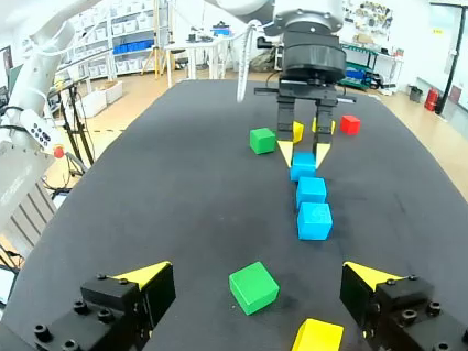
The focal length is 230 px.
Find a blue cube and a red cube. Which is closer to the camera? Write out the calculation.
Blue cube: pixel (314, 215), depth ≈ 23.6 cm
Red cube: pixel (350, 123), depth ≈ 44.3 cm
Depths: 23.6 < 44.3
Answer: blue cube
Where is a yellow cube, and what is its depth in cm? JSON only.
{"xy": [316, 347], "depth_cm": 13.1}
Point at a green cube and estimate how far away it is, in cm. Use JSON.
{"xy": [252, 285], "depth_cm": 17.0}
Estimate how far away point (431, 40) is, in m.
3.25
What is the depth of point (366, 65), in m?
3.74
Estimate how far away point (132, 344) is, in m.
0.06
